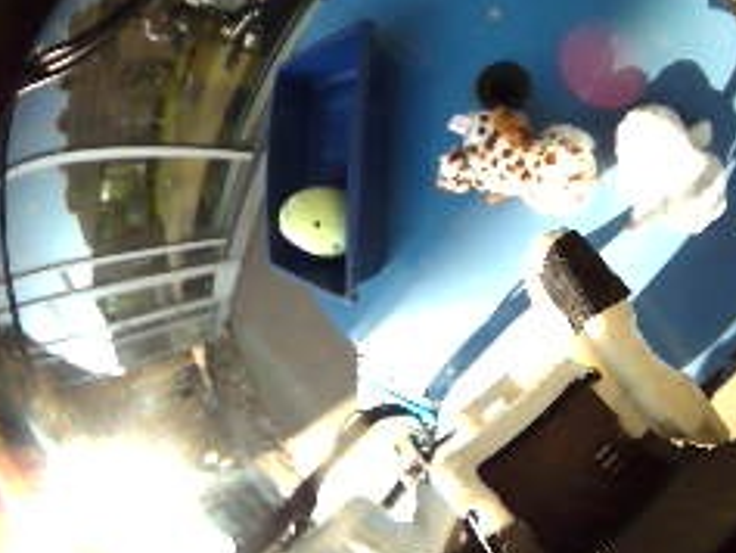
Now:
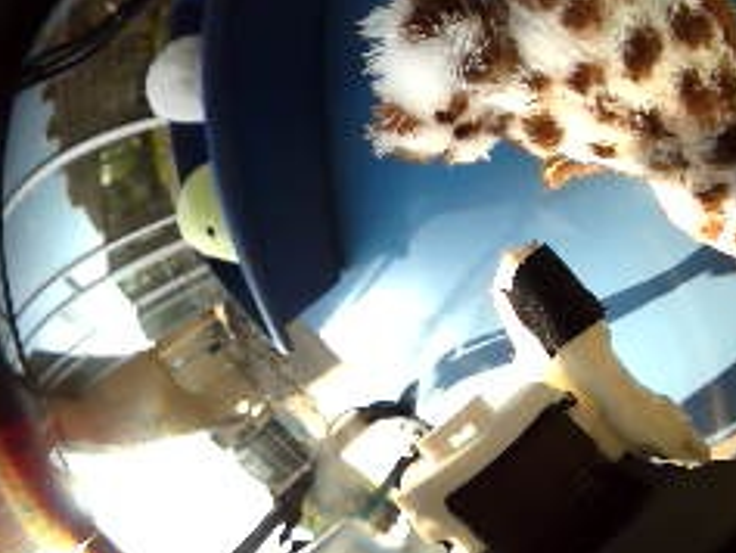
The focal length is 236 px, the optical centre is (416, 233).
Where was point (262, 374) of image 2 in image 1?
[236, 426]
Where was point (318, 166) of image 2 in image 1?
[381, 202]
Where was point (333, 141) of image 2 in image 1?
[389, 191]
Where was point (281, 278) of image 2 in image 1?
[358, 256]
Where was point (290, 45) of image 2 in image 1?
[378, 139]
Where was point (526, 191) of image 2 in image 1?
[483, 212]
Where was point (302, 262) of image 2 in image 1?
[367, 252]
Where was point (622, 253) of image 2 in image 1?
[529, 235]
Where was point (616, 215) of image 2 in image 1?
[522, 218]
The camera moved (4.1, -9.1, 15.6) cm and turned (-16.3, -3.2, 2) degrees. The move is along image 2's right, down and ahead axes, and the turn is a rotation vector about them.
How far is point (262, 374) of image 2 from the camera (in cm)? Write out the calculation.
Same point in image 1: (236, 426)
Lens distortion: too large to triangulate
Depth ~ 410.9 cm
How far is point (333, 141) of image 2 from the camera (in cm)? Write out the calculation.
Same point in image 1: (389, 191)
Lens distortion: small
Corrected for the turn = (389, 191) rotated by (16.3, 3.2, -2) degrees = (398, 117)
Shift in x = 398 - 333 = 65 px
Pixels from centre = 398 - 416 = -18 px
Depth = (focal length * move right - pixels from centre * move ahead) / shift = (236 * 4.1 - (-18) * 15.6) / 65 = (967.6 - (-280.8)) / 65 = 1248.4 / 65 = 19.2 cm
